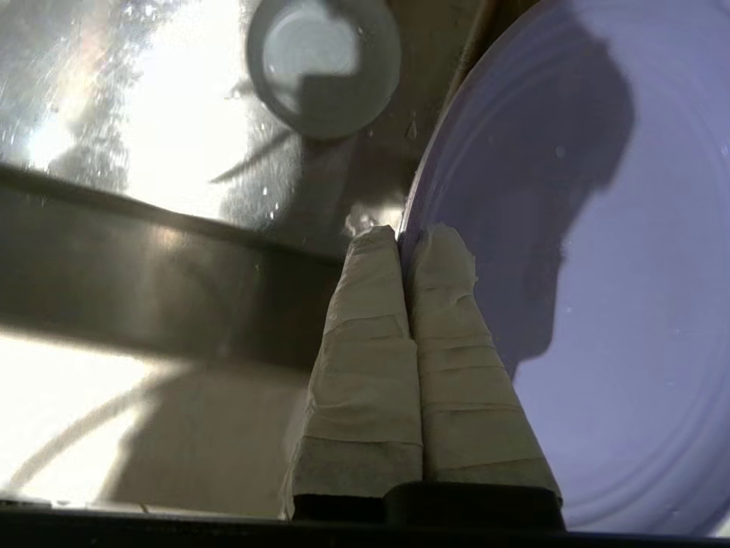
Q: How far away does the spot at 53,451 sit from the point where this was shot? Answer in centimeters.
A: Somewhere near 25.9 cm.
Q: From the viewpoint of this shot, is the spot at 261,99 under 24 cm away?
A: no
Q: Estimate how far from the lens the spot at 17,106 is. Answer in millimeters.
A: The camera is 384 mm from the spot at 17,106.
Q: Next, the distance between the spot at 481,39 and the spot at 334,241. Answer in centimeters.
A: It comes to 21.8 cm.
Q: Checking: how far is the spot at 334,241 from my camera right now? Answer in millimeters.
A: Its depth is about 455 mm.
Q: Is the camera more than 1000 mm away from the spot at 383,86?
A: no
